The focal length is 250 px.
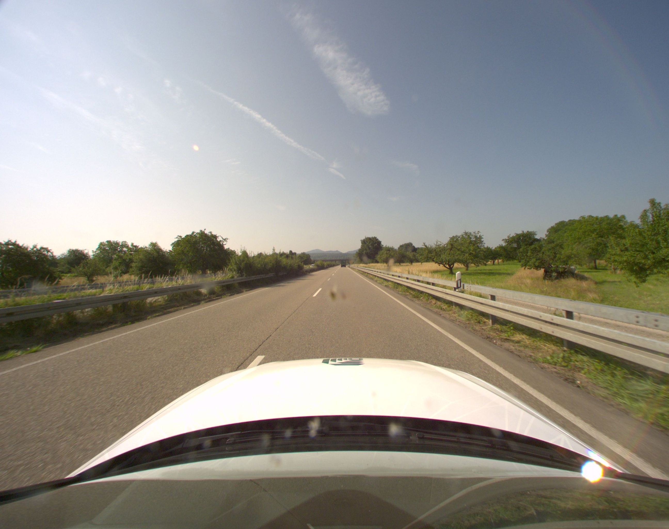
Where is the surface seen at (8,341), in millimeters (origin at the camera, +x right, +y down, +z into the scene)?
(-6833, 1591, 5170)

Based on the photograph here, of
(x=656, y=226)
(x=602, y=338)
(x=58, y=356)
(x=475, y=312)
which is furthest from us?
(x=656, y=226)

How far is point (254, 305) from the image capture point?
9.41 metres

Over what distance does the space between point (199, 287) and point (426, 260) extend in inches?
1450

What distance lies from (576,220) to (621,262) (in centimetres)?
4693

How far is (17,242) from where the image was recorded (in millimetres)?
34676

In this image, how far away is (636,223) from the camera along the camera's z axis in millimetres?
12072

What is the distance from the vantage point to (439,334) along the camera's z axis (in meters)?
5.35

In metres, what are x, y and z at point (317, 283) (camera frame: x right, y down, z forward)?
(-1.70, 1.61, 20.00)

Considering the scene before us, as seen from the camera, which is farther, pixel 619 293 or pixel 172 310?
pixel 619 293

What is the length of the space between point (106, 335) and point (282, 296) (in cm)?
674

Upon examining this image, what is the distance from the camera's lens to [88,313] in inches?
282

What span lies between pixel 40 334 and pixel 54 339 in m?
0.32

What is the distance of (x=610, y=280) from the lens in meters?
25.5

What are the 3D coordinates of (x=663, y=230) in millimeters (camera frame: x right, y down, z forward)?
(14311, -1408, 11059)

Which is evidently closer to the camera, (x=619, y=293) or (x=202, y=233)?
(x=619, y=293)

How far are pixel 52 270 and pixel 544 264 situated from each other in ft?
205

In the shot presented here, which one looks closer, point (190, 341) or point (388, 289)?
point (190, 341)

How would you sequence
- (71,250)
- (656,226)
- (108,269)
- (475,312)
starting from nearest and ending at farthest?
1. (475,312)
2. (656,226)
3. (108,269)
4. (71,250)

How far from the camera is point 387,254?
7879cm

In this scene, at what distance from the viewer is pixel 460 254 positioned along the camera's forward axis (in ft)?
128

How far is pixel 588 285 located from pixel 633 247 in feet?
26.1

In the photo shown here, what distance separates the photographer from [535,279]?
24.4m
